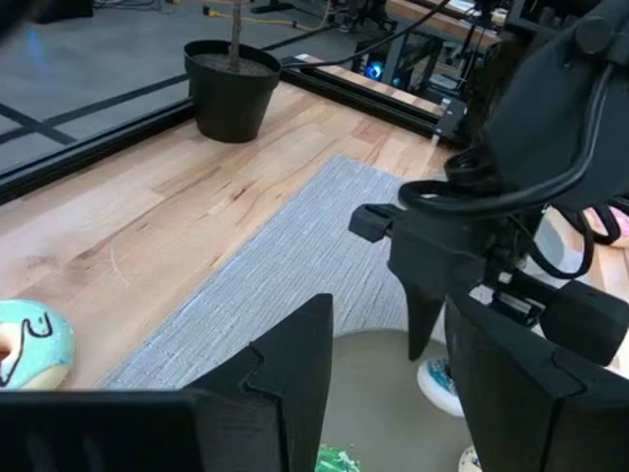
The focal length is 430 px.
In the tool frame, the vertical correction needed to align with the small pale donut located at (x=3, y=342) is 0.10 metres down.
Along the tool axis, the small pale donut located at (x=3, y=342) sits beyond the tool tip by 0.13 metres.
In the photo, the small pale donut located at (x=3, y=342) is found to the left of the gripper.
